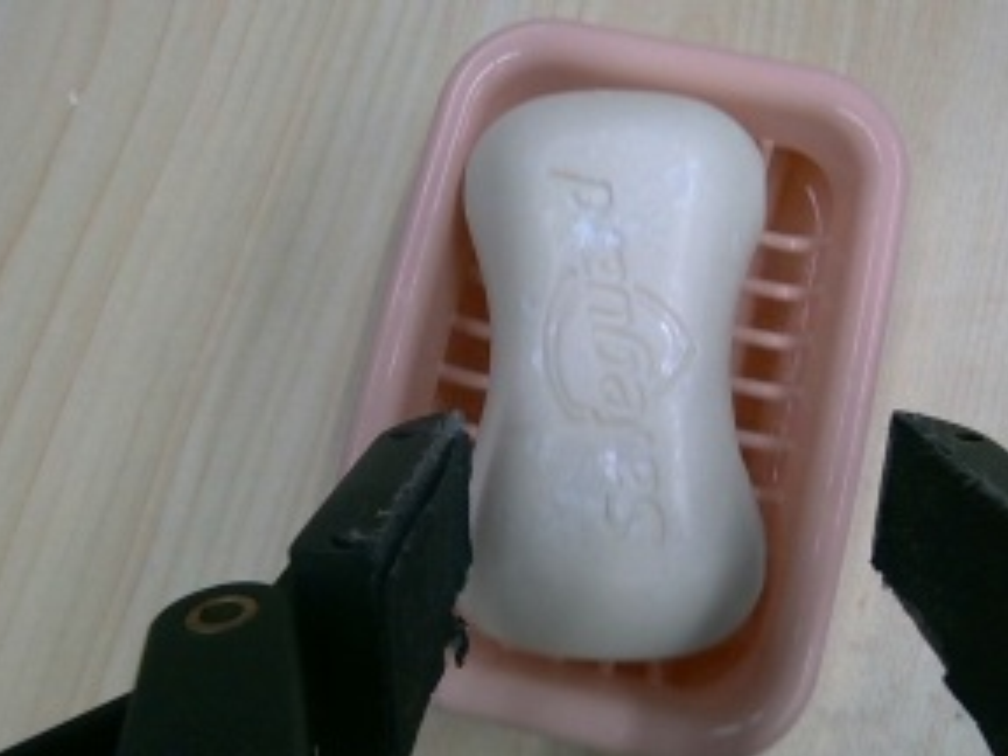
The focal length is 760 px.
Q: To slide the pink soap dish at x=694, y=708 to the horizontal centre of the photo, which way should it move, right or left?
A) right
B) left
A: B
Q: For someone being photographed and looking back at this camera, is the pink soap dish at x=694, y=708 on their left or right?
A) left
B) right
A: A
